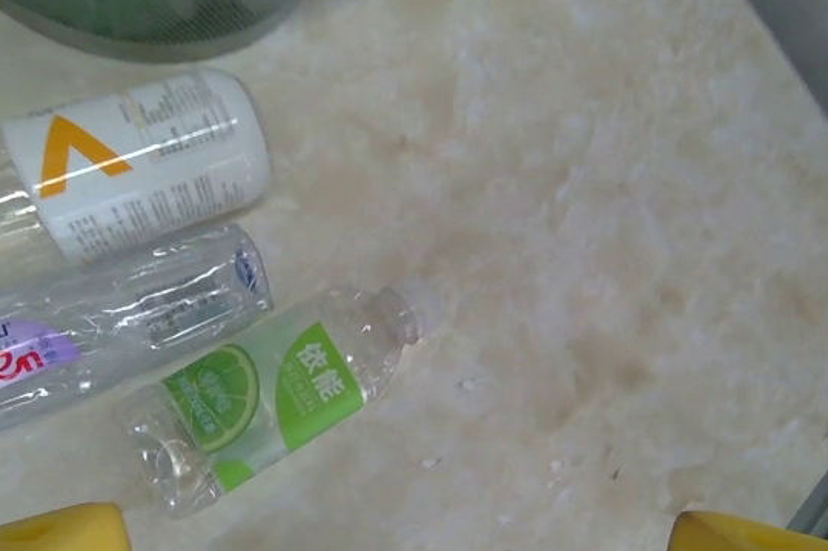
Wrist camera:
Where should a text box go to avoid covering the red-lettered bottle at (x=82, y=343), left or right?
right
Which side should I shove the green-labelled bottle at (x=274, y=405) from, left or right, so it slides out of the frame across the more distant side edge?
left
If you walked around to the far side and faced the camera, would the red-lettered bottle at (x=82, y=343) be on your right or left relative to the green-labelled bottle at (x=274, y=405)?
right
